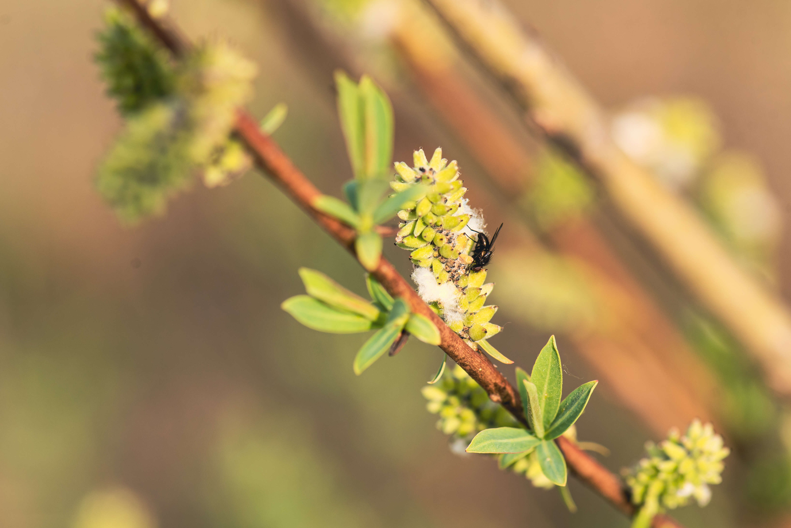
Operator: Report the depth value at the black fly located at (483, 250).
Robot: 6.0 centimetres.
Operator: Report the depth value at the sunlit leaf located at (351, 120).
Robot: 5.1 centimetres.
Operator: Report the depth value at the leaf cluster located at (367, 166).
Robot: 5.1 centimetres.
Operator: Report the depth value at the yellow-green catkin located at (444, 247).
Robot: 5.7 centimetres.
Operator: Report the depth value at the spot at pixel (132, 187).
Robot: 8.9 centimetres.
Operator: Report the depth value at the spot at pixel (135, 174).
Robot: 8.9 centimetres.
